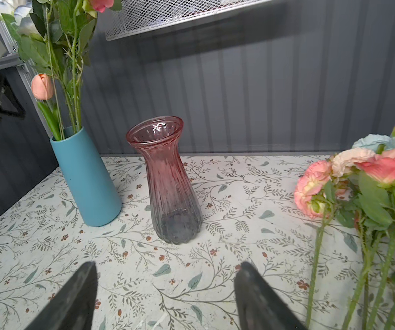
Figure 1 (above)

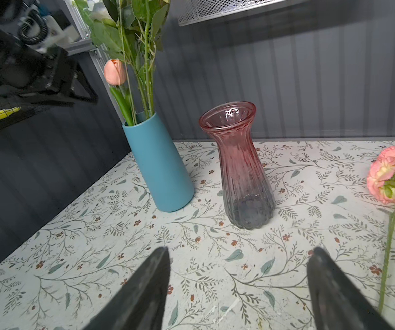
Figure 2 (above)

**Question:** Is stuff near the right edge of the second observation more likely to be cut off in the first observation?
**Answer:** No

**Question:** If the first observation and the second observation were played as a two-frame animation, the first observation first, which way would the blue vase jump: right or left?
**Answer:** Right

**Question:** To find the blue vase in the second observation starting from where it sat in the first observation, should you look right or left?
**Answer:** Right

